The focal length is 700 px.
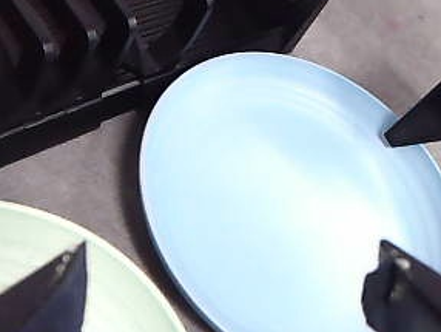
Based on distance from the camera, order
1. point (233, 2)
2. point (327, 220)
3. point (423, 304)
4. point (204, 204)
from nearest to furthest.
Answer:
point (423, 304)
point (204, 204)
point (327, 220)
point (233, 2)

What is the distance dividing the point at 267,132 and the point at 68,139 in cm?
12.1

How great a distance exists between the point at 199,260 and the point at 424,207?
150mm

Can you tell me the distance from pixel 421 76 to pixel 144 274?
0.292m

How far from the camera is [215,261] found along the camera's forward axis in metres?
0.362

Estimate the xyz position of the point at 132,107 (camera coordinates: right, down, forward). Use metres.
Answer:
(-0.050, -0.033, 0.392)

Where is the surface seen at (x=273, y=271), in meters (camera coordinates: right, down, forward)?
(0.028, 0.055, 0.372)

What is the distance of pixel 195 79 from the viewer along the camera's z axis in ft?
1.297

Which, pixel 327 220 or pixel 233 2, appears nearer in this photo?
pixel 327 220

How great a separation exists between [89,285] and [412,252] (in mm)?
195

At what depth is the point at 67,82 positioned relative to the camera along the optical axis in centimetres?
33.3

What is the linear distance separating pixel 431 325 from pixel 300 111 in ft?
1.118

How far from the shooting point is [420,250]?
41.2 centimetres

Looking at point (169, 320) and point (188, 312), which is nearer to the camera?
point (169, 320)

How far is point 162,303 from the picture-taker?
0.317m

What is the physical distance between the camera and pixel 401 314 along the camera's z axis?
117 millimetres

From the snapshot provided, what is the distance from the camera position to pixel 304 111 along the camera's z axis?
44.1 cm

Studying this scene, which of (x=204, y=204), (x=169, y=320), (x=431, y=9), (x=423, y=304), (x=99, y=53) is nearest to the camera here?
(x=423, y=304)

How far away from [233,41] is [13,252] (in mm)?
191

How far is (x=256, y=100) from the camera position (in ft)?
1.408

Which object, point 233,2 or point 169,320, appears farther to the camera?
point 233,2

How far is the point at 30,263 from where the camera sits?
31.6cm

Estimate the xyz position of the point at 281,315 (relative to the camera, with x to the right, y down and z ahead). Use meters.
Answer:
(0.031, 0.076, 0.360)
